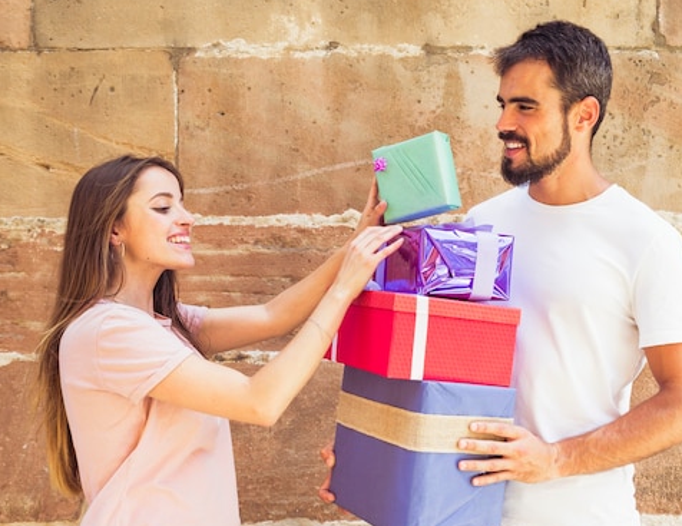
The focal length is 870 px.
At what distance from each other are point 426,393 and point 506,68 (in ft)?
2.76

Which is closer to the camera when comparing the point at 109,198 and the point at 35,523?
the point at 109,198

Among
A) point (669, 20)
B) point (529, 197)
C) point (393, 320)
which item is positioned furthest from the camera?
point (669, 20)

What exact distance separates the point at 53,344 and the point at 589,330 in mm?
1172

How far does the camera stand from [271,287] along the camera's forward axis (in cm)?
296

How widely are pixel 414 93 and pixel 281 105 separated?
45 cm

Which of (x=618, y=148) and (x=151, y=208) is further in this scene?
(x=618, y=148)

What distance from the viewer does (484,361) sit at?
5.75ft

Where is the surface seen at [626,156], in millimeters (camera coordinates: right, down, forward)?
(965, -358, 2944)

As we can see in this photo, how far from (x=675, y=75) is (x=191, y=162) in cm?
166

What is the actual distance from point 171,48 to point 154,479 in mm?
1681

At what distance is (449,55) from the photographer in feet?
9.72

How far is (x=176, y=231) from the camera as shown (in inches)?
77.7

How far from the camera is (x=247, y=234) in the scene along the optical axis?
297 centimetres

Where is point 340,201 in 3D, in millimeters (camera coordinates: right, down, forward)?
(-2, -208, 2966)

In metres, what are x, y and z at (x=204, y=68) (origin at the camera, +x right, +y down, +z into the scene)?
(-0.46, -0.66, 2.98)

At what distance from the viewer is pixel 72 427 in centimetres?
188

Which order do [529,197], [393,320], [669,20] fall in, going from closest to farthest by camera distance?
[393,320], [529,197], [669,20]

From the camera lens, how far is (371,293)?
1.83m

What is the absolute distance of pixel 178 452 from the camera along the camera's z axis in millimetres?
1831

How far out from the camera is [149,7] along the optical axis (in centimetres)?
298

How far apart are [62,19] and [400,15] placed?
1.14 meters
